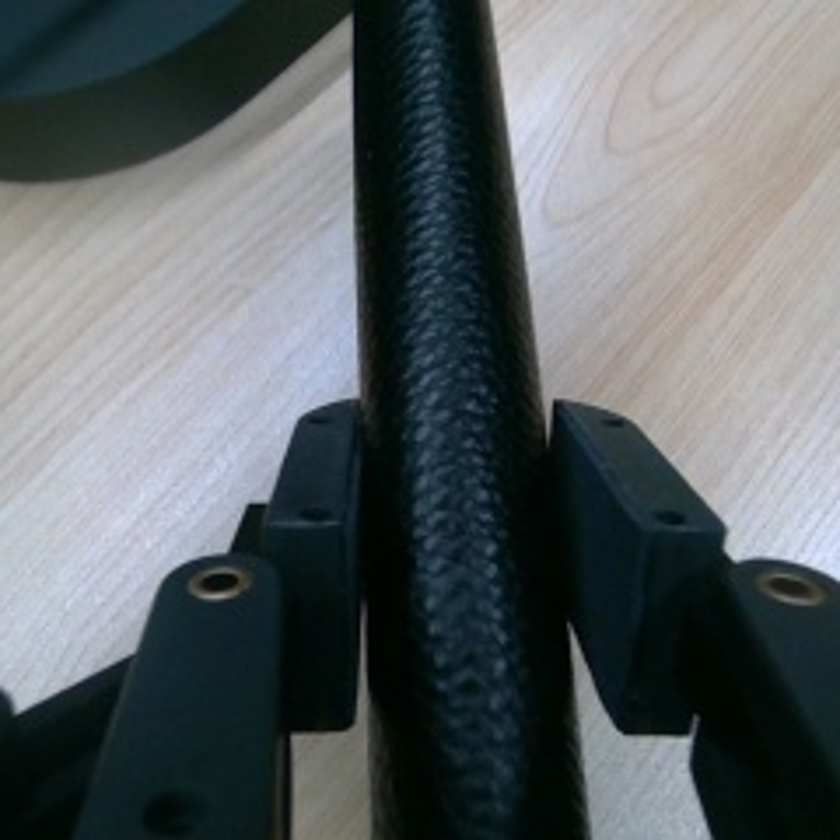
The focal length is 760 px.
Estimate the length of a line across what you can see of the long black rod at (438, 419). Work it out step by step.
Real size ≈ 2.2 cm
Edges: (365, 422), (540, 415)
Size in the image = √((540 - 365)² + (422 - 415)²) = 175 px
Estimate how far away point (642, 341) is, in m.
0.187
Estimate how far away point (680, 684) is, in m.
0.077
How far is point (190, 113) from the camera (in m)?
0.212
